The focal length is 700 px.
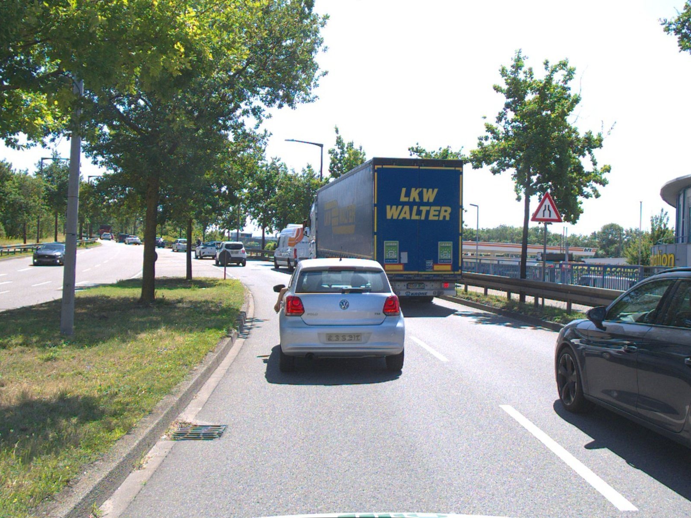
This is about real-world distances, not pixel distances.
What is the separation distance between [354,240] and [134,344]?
12.1 metres

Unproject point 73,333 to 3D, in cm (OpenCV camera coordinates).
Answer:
(-456, 120, 1178)

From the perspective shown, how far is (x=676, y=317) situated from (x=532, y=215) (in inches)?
480

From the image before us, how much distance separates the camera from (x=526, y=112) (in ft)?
58.8

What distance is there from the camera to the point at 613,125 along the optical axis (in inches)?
756

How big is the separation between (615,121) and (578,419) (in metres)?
14.7

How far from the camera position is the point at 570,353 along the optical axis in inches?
281

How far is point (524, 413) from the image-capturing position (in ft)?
22.5

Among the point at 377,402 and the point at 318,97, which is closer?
the point at 377,402

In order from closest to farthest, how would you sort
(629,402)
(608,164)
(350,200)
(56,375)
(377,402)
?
(629,402) → (377,402) → (56,375) → (608,164) → (350,200)

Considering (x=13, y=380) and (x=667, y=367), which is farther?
(x=13, y=380)

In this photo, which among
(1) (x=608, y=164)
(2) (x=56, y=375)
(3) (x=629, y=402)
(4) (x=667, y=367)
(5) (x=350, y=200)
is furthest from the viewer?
(5) (x=350, y=200)

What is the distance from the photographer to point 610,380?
6.13 meters

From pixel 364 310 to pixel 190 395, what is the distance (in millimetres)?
2496

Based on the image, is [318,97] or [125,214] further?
[125,214]

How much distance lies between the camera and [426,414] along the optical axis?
676 cm

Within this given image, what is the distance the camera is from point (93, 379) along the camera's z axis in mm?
7737

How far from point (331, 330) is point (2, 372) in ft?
12.9

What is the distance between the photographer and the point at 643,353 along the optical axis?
5.49 metres

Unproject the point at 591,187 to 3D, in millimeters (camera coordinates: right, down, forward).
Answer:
(7110, -1981, 20019)

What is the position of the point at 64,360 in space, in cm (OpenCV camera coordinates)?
(-379, 130, 945)

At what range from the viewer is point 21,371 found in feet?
27.4

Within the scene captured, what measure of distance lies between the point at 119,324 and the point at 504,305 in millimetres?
9912
